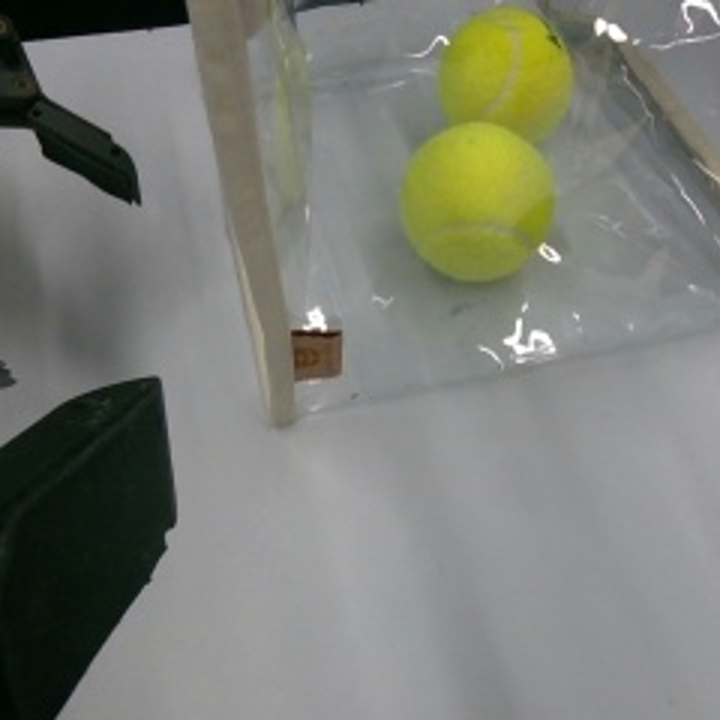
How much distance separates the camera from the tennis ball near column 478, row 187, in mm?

257 mm

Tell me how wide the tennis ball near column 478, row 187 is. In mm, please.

63 mm

